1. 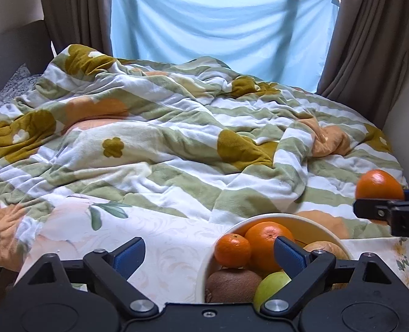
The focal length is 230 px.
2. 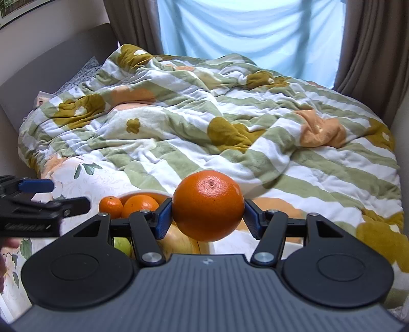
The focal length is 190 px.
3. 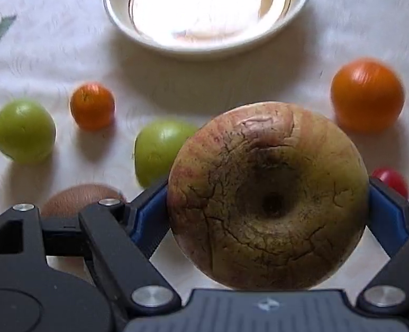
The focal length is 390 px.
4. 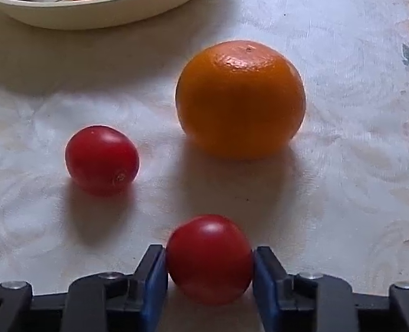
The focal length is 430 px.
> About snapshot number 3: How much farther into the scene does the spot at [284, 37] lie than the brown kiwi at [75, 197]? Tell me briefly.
Something like 8.2cm.
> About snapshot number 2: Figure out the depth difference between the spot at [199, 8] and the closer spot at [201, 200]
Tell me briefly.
Roughly 93.1cm.
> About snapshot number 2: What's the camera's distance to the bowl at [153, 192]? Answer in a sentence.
Its depth is about 26.4cm.
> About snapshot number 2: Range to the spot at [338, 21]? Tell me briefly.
Looks like 70.5cm.
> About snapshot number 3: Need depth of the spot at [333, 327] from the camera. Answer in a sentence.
I'd estimate 5.3cm.
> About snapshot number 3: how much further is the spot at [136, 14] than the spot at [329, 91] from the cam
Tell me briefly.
Just about 5.2cm.
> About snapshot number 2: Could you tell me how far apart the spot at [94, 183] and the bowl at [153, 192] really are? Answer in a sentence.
My estimate is 15.9cm.
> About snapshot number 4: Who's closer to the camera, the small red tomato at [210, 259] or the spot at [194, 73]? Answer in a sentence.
Pretty sure it's the small red tomato at [210, 259].
